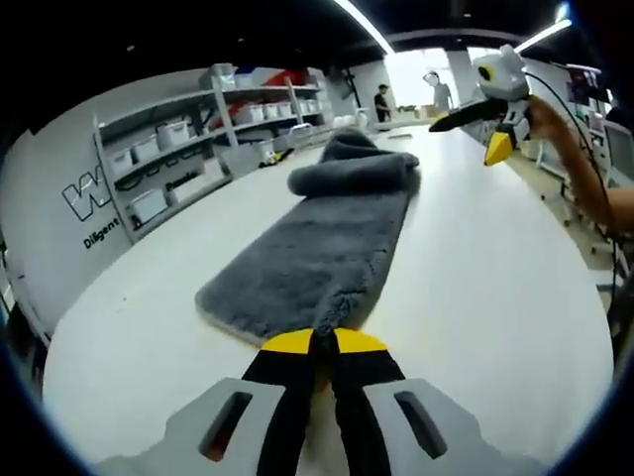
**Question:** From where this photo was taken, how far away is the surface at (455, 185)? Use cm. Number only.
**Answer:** 27.1

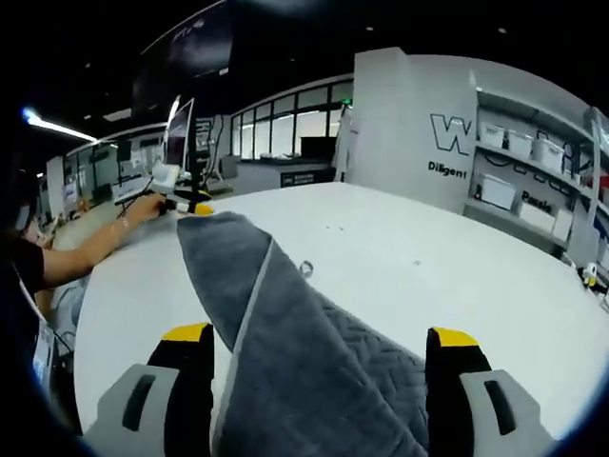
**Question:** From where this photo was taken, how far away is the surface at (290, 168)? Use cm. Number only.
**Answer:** 234.4

